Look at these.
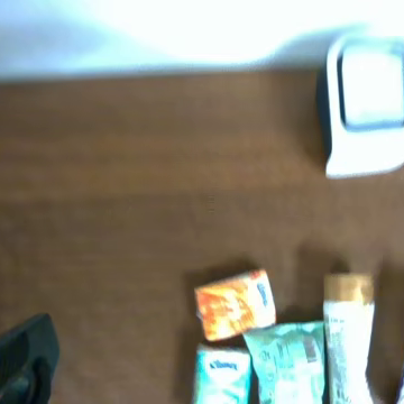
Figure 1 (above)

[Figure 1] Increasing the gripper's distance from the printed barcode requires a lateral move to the left.
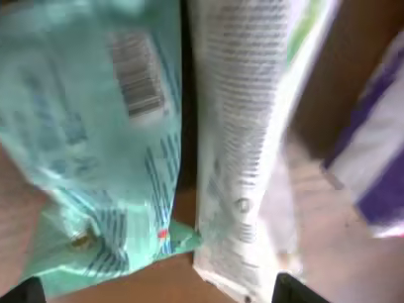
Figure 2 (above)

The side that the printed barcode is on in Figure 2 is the left.
